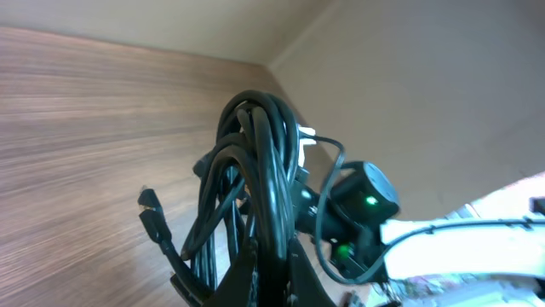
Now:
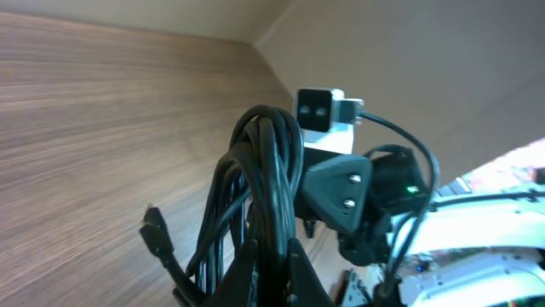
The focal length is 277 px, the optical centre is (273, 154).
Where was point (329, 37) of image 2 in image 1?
[339, 62]
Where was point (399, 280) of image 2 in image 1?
[399, 303]
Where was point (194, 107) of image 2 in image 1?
[207, 124]
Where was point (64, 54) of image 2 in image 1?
[93, 70]
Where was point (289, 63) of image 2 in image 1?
[301, 86]
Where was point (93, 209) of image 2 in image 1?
[108, 213]
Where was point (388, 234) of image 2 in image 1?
[383, 254]
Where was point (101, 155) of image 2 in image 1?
[119, 164]
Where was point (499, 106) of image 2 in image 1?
[506, 135]
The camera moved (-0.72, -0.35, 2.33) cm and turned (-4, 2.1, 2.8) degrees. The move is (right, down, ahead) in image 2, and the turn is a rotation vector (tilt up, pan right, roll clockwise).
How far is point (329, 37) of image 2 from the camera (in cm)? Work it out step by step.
Same point in image 1: (339, 62)
Lens distortion: small
Corrected for the turn = (339, 62) rotated by (4, -2.1, -2.8) degrees = (325, 38)
Shift in x = 325 − 329 = -4 px, too small to triangulate
Depth ≈ 91.9 cm
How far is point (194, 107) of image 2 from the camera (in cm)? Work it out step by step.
Same point in image 1: (207, 124)
Lens distortion: small
Corrected for the turn = (207, 124) rotated by (4, -2.1, -2.8) degrees = (194, 107)
Shift in x = 194 − 194 = 0 px, too small to triangulate
Depth ≈ 59.9 cm
